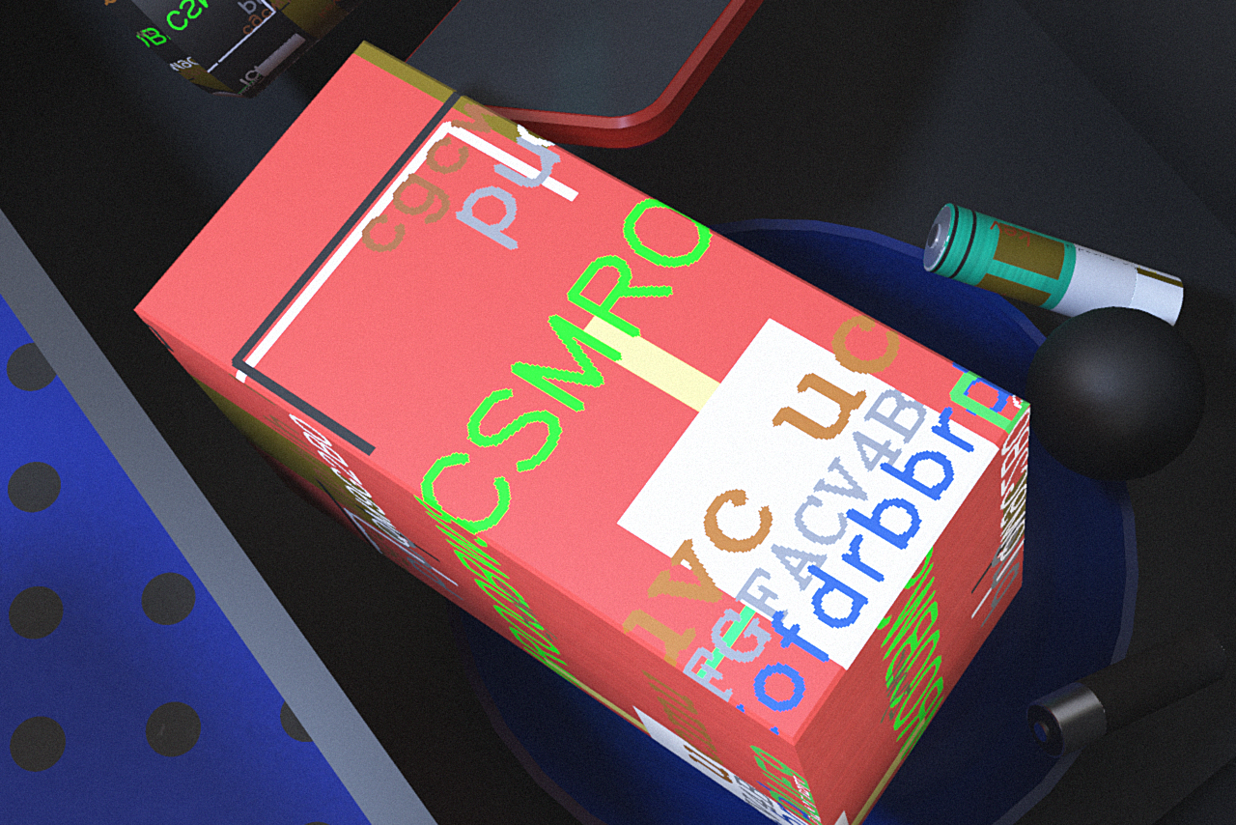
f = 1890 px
Determine whether the surface at (1233,99) is located at a distance greater than 40 cm from the camera. Yes
Is the battery at (1043,268) less than 30 cm away from where the picture was taken? No
How much farther off is the surface at (806,196) than the surface at (912,496)? [centimetres] Approximately 24.4 cm
Quick one: the ball at (1115,393) or the box at (610,435), which is farther out from the camera? The ball
How far is the surface at (435,296) from where the picture was taken? [centimetres] Approximately 33.4 cm
Need depth of the surface at (757,140) from the camera. [centimetres] Approximately 55.2 cm
